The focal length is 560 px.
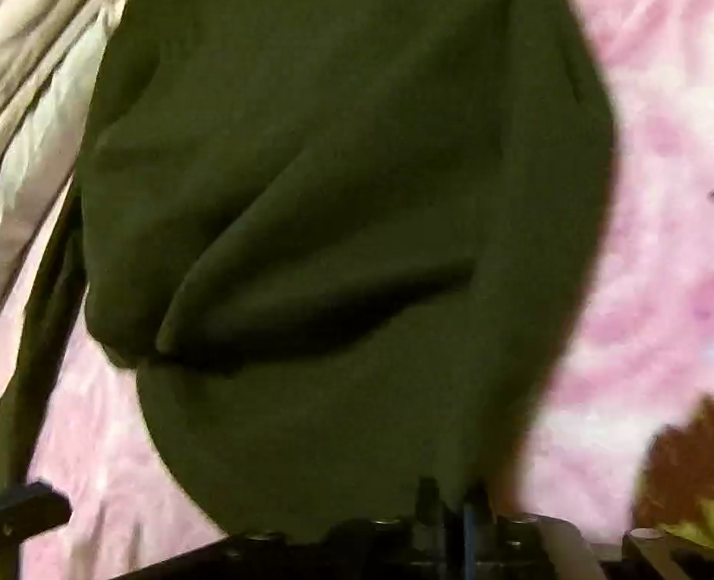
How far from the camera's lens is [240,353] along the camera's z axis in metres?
0.209

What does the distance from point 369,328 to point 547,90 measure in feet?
0.318

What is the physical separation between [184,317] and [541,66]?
15.6cm

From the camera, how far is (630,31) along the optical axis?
0.586 feet

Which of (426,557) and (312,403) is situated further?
(312,403)

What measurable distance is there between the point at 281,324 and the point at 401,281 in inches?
1.84

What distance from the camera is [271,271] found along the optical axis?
0.638 ft

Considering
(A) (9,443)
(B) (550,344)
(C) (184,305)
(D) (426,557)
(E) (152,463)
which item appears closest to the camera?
(D) (426,557)

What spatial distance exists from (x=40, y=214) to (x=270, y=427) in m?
0.522

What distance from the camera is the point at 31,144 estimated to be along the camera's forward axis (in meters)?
0.508

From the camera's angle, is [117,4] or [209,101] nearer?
[209,101]

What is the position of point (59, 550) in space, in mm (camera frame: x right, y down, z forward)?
(-222, 175, 329)

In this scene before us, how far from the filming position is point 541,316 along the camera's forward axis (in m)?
0.144

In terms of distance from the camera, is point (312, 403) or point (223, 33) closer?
point (312, 403)

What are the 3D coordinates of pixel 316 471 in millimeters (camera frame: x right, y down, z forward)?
(-14, 58, 173)

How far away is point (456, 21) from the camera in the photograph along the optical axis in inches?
7.46

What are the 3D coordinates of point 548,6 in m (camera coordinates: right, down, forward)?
(0.066, -0.108, 0.180)

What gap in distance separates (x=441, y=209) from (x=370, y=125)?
38 mm

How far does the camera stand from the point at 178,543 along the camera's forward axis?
23.5 centimetres

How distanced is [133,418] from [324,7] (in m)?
0.241

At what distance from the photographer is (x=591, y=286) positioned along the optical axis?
5.71 inches

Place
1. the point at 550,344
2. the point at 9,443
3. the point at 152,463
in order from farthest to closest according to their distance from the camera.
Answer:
the point at 9,443, the point at 152,463, the point at 550,344

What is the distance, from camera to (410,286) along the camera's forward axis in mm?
173
